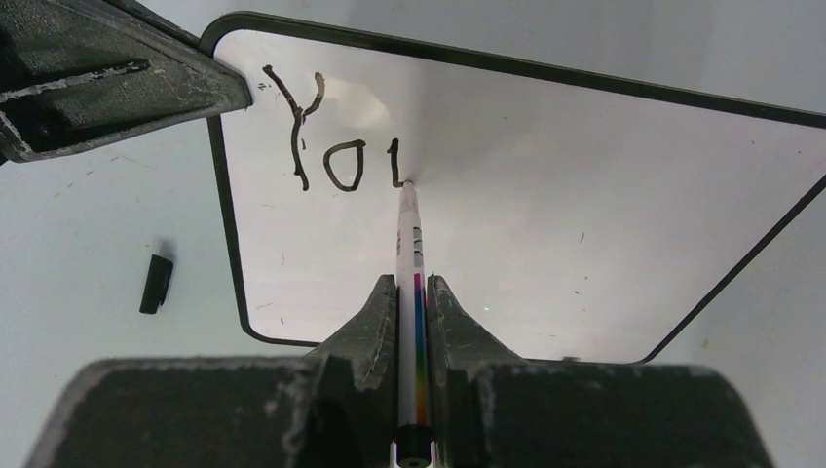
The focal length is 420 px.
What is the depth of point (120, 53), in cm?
14.7
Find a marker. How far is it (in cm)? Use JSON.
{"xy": [414, 434], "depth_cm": 8.4}
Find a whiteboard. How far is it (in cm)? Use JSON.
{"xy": [603, 195], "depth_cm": 20.8}
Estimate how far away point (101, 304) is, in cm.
29.5
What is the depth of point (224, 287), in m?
0.307
